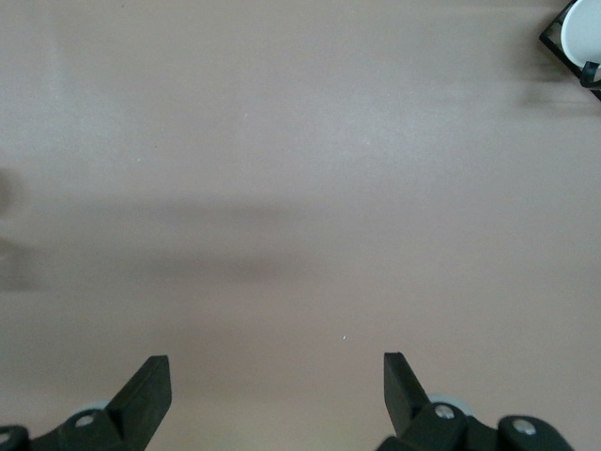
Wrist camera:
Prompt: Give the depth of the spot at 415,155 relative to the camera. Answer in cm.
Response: That's 55.8 cm.

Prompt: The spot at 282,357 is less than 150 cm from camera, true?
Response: yes

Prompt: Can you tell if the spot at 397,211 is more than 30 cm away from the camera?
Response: yes

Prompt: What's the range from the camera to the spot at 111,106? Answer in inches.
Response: 22.2 in, roughly.

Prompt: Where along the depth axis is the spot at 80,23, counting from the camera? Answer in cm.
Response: 54.4 cm.

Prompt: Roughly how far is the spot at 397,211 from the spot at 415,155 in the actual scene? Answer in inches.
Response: Around 3.6 in.

